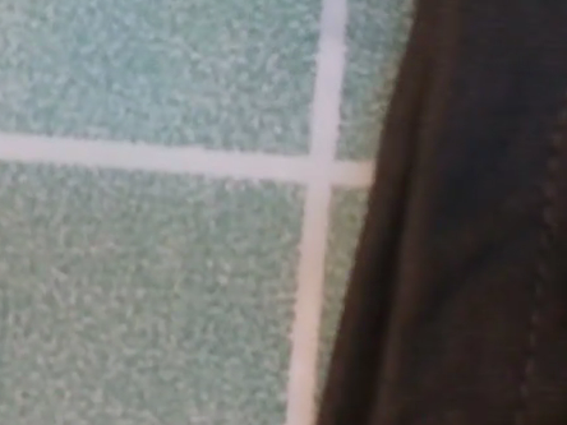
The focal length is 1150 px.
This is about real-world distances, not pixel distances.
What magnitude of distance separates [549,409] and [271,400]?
0.03m

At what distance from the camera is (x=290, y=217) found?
4.83 inches

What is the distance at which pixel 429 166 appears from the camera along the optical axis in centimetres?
11.4

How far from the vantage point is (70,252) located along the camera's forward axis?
0.406 ft

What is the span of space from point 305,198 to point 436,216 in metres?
0.02

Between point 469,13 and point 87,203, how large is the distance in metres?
0.04

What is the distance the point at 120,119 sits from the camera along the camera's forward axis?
0.406 ft

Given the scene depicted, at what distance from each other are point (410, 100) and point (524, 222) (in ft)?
0.06

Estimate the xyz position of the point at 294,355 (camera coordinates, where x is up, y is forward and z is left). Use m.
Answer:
(-0.015, 0.120, -0.001)

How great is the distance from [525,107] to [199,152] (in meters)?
0.04

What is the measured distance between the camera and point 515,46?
0.375 feet

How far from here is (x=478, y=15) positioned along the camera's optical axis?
4.52 inches

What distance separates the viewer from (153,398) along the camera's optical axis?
123 millimetres

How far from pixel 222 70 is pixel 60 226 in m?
0.02

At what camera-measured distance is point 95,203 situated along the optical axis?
0.406ft

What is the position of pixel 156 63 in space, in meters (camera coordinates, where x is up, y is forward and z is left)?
(0.016, 0.124, 0.013)

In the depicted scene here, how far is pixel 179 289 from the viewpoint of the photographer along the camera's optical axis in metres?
0.12

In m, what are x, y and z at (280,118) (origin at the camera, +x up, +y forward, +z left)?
(0.010, 0.123, 0.000)
